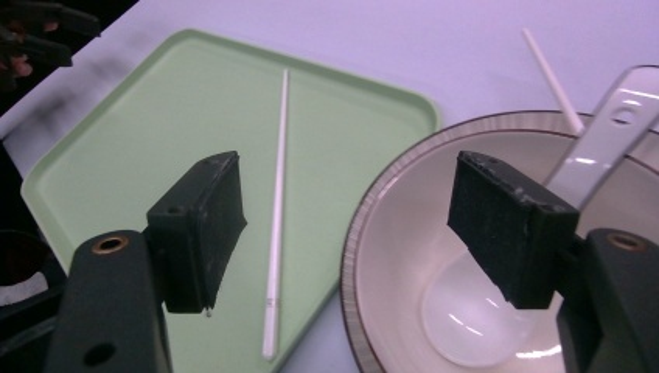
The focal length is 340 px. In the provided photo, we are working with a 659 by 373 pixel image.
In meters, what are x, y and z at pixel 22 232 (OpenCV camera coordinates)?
(-0.397, 0.060, 0.435)

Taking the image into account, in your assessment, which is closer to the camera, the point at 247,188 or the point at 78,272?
the point at 78,272

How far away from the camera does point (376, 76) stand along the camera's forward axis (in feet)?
0.940

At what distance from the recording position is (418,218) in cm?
15.4

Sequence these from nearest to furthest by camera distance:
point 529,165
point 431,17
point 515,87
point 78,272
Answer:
point 78,272 → point 529,165 → point 515,87 → point 431,17

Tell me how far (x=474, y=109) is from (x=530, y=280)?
18.8 centimetres

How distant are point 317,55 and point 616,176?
0.880 ft

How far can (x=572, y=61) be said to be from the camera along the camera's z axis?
0.756 feet

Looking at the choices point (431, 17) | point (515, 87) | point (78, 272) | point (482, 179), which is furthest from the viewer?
point (431, 17)

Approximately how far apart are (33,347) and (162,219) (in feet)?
0.941

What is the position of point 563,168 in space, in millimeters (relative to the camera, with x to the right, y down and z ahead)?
(88, -7, 126)

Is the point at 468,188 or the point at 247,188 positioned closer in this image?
the point at 468,188

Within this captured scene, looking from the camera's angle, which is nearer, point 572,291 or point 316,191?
point 572,291

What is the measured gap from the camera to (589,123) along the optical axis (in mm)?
123

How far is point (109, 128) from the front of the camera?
15.19 inches

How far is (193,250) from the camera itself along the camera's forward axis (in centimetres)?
7.3

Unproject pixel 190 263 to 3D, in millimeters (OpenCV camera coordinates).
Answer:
(-30, 17, 73)

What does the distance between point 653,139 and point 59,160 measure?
51.7 centimetres

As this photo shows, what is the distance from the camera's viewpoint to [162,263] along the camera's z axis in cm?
7.3

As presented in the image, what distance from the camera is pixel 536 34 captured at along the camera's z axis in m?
0.253

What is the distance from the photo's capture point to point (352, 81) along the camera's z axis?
0.927 feet

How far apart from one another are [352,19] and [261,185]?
0.655 ft

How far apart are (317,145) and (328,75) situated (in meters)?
0.073
